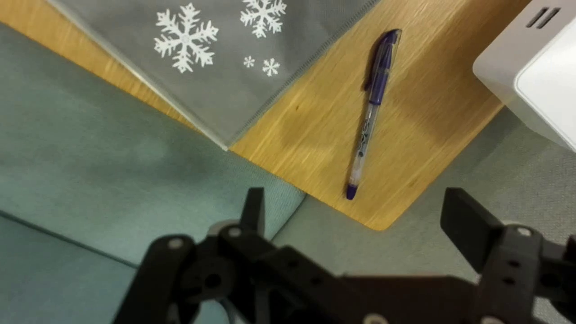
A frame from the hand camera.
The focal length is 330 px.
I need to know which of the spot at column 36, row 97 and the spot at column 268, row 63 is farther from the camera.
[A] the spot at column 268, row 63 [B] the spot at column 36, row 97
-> [B] the spot at column 36, row 97
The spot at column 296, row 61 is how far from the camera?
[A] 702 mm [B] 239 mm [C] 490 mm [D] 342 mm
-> [B] 239 mm
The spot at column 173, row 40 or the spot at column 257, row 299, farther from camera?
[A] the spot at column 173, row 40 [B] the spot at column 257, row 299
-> [A] the spot at column 173, row 40
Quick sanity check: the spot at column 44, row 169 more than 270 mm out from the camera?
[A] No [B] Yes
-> [B] Yes
